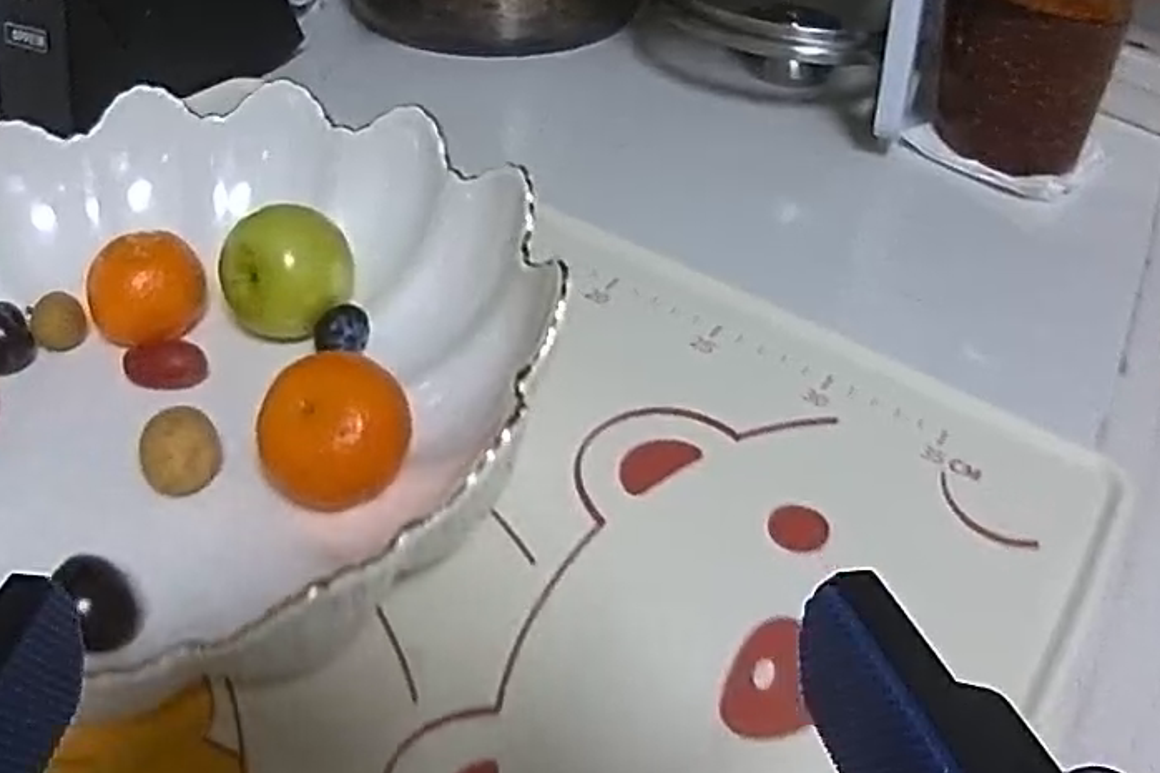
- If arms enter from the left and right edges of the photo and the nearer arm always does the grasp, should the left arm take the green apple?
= yes
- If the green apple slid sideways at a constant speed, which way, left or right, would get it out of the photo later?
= right
